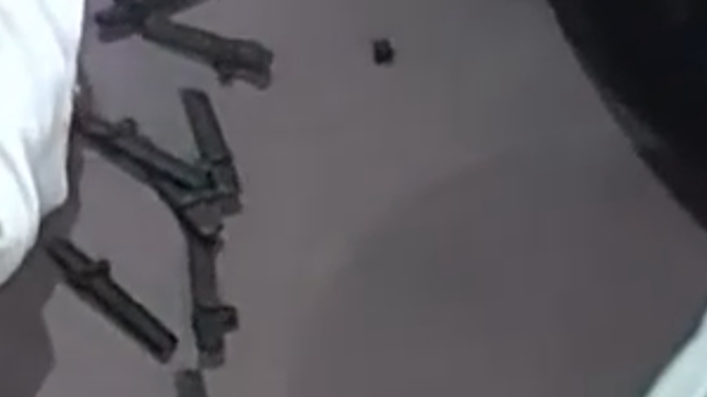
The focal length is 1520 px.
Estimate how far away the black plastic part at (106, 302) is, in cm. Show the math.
Edge pixels: (49, 240), (175, 353)
Real size ~ 3.9 cm
Apparent size = sqrt((175 - 49)**2 + (353 - 240)**2) = 169 px
Depth = focal length * real size / apparent size = 1520 * 3.9 / 169 = 35.1 cm
